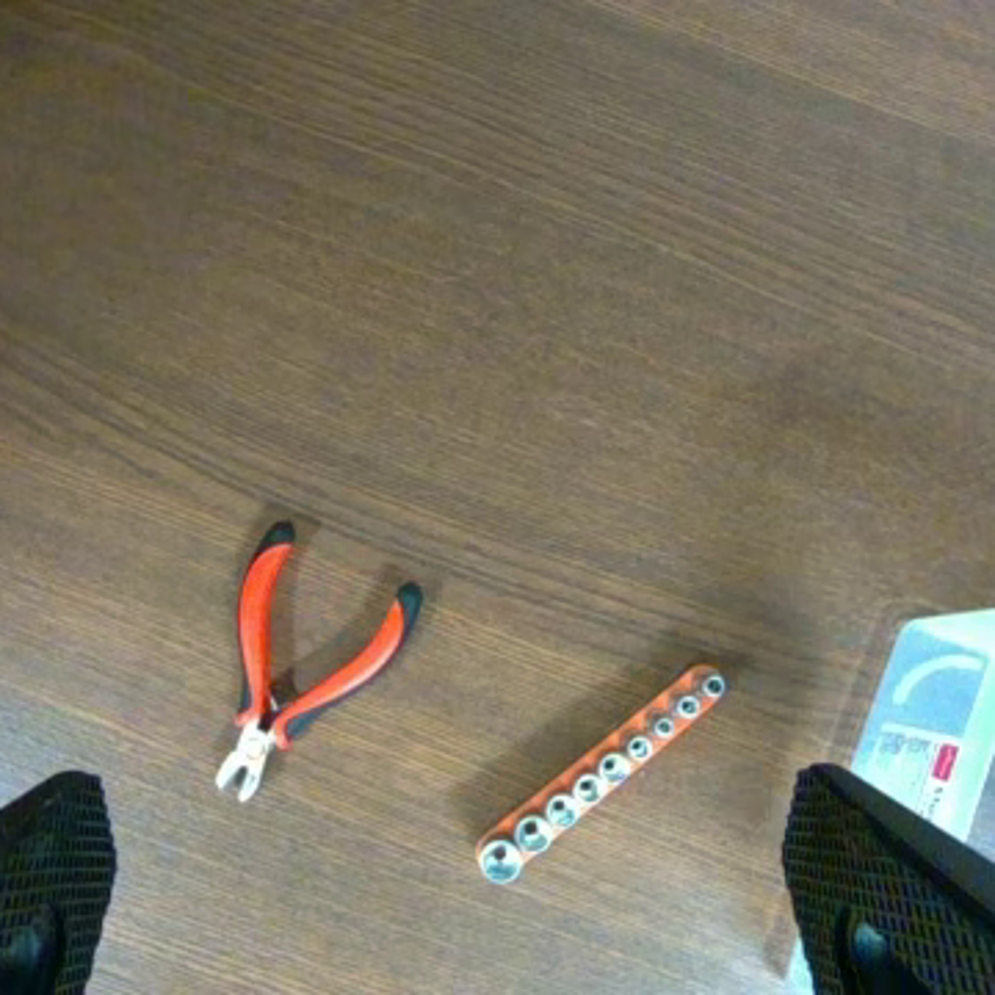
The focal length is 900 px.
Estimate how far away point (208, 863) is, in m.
0.36
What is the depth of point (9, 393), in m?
0.38
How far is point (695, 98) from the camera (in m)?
0.41
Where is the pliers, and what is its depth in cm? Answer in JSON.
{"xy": [272, 728], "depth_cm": 35.8}
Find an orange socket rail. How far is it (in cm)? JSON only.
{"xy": [609, 764], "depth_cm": 36.3}
